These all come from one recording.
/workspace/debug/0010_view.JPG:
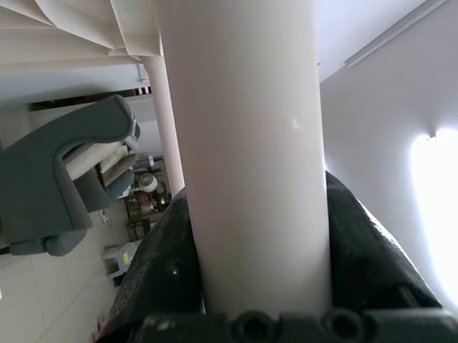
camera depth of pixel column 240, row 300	0.062 metres.
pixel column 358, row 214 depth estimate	0.063 metres.
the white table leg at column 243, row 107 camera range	0.057 metres.
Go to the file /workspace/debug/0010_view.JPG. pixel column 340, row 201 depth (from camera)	0.066 metres.
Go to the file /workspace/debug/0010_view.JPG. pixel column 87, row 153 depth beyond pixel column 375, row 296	1.028 metres.
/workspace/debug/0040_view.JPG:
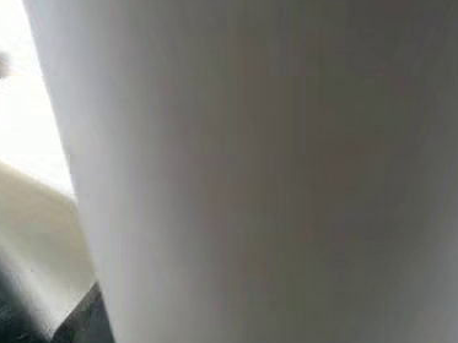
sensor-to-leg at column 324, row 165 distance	0.045 metres.
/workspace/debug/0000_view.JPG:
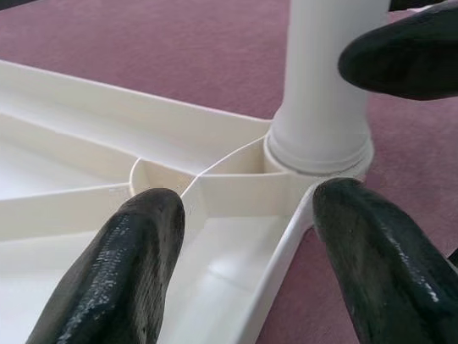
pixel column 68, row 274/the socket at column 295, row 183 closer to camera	Pixel column 68, row 274.
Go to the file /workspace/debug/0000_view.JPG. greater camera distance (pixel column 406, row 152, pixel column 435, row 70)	Pixel column 406, row 152.
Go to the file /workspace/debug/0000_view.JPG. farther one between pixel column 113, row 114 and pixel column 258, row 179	Pixel column 113, row 114.
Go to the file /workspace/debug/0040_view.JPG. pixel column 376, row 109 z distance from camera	0.043 metres.
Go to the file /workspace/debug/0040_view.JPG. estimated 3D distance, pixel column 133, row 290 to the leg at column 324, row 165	0.029 metres.
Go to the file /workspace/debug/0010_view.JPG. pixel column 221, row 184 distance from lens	0.060 metres.
